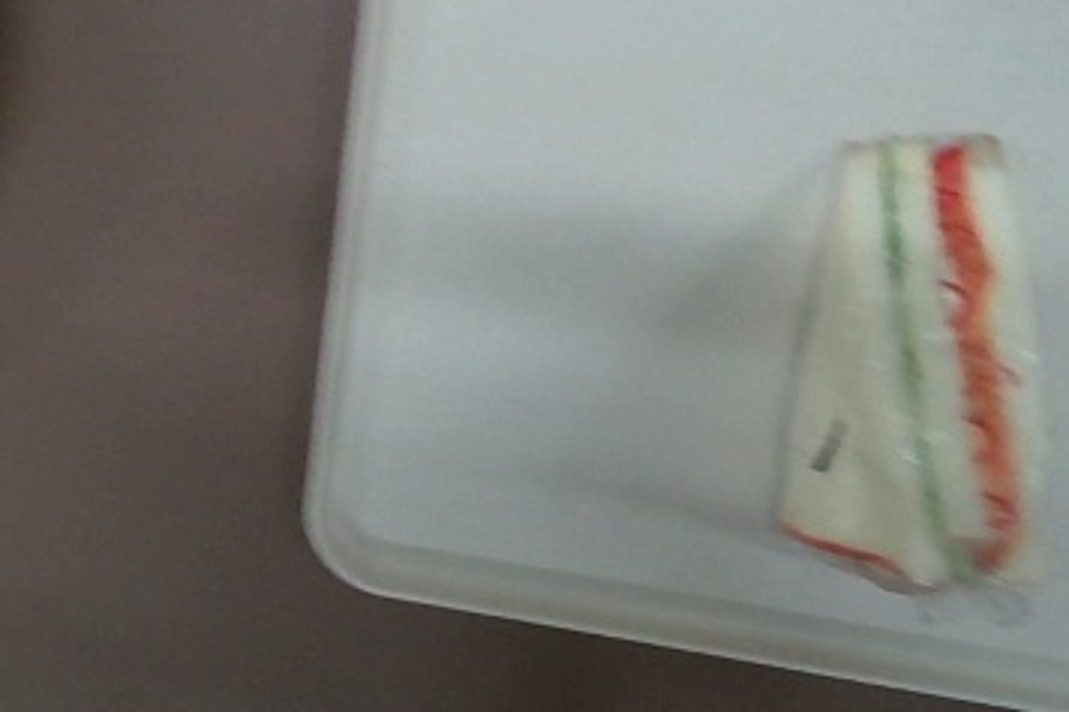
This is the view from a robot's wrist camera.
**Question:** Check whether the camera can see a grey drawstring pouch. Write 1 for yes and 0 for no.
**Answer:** 0

